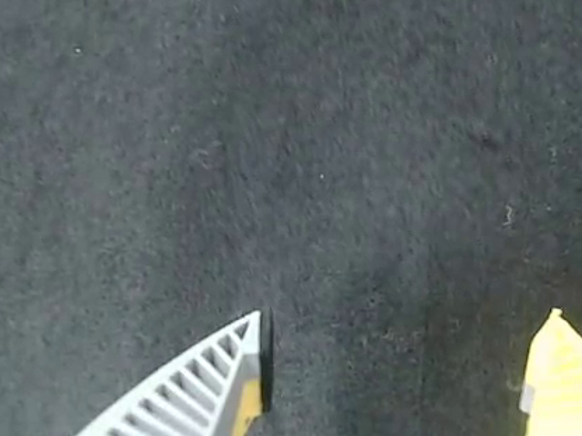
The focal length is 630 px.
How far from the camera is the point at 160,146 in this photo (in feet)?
0.554

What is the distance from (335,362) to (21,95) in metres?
0.111

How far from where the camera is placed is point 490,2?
16.3 cm

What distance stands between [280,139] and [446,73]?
45 millimetres

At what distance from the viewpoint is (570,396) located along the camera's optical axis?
103 millimetres

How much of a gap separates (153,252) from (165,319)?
18 millimetres

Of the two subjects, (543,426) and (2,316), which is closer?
(543,426)

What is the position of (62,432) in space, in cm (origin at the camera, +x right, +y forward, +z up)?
(-5.8, 16.2, -5.5)

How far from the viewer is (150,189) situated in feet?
0.550

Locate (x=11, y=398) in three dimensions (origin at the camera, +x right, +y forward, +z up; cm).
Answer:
(-7.2, 16.5, -4.7)

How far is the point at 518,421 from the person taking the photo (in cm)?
14.9

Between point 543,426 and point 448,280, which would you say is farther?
point 448,280

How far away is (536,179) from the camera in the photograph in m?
0.156

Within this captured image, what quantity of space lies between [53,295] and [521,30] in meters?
0.138

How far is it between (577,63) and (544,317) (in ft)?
0.208

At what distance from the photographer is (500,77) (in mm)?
160

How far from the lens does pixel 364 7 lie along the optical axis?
167 millimetres

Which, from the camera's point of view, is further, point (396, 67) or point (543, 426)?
point (396, 67)

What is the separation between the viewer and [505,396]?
15.0cm

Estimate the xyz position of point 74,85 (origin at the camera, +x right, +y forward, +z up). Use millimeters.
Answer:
(-58, 174, 36)
